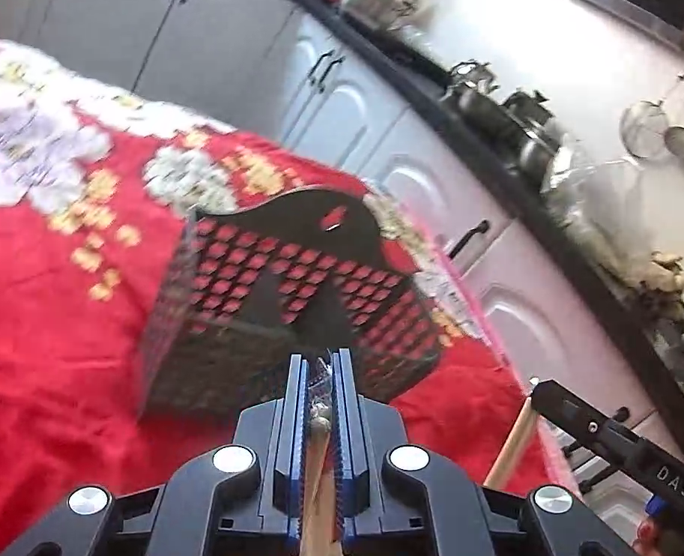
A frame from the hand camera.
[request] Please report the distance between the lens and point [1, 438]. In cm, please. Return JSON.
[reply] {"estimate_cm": 19.2}
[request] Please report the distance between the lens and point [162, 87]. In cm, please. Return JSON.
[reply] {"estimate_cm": 149.4}
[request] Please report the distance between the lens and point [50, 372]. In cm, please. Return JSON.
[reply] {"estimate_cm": 24.0}
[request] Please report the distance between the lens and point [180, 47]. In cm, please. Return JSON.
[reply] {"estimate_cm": 140.1}
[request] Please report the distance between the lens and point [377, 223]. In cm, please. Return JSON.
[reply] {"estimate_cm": 30.4}
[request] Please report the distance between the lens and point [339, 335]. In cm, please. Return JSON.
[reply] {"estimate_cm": 29.3}
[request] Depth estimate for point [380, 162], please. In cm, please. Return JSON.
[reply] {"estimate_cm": 101.5}
